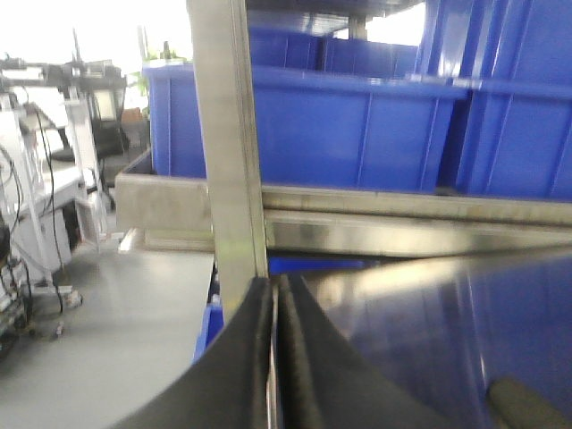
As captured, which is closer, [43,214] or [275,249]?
[275,249]

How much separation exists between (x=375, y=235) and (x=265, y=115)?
0.229 m

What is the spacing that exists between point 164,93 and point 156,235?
197 millimetres

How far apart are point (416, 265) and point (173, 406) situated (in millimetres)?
543

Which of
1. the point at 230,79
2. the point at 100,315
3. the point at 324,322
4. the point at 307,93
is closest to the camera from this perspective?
the point at 324,322

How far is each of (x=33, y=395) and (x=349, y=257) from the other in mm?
1485

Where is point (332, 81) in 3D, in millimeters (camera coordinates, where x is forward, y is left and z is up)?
(608, -79, 156)

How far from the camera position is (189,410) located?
2.47 inches

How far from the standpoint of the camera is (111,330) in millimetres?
1924

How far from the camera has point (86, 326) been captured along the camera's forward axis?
77.50 inches

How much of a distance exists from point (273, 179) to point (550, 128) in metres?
0.397

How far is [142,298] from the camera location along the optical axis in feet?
7.120

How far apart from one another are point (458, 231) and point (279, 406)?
53.3cm

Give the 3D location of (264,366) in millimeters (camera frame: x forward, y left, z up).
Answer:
(83, 2, -32)

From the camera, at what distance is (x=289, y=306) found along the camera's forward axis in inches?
4.00

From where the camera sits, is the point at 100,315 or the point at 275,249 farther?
the point at 100,315

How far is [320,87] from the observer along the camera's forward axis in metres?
0.616

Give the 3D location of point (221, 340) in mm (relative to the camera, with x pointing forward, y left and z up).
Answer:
(86, 10, -28)

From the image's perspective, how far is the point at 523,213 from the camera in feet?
2.012

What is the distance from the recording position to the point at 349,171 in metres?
0.669

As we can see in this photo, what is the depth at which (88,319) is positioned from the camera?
6.623 ft

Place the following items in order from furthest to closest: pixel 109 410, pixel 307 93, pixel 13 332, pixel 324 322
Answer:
pixel 13 332 > pixel 109 410 > pixel 307 93 > pixel 324 322

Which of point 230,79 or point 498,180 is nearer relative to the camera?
point 230,79
